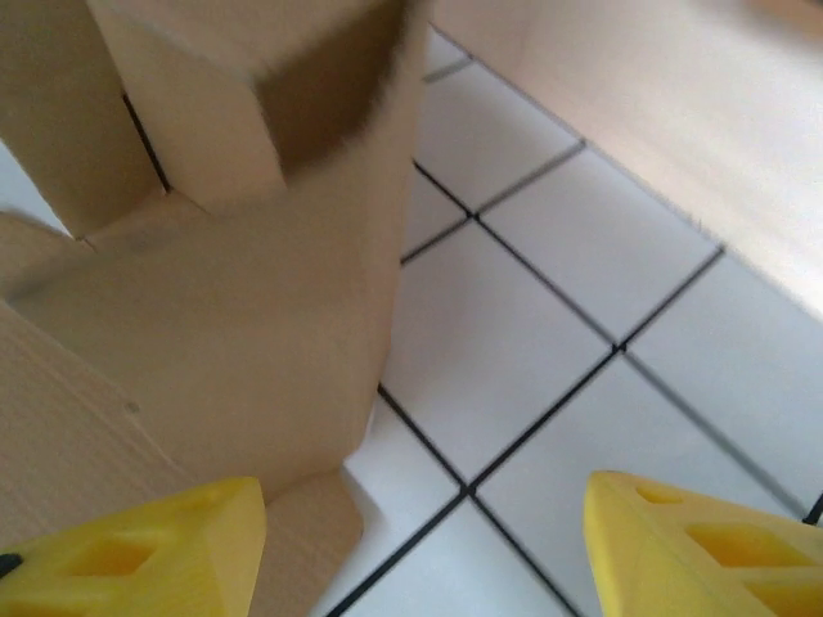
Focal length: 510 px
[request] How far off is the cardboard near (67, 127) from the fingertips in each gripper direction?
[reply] left by 0.145 metres / up by 0.048 metres / forward by 0.153 metres
